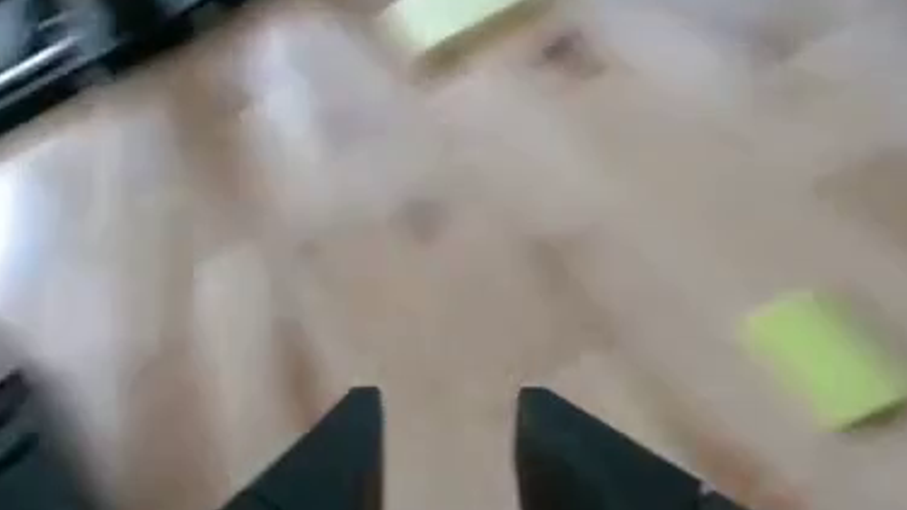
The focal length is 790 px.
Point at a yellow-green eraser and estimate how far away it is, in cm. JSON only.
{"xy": [840, 373], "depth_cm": 21.7}
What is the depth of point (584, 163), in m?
0.328
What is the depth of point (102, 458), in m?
0.318
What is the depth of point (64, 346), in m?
0.390
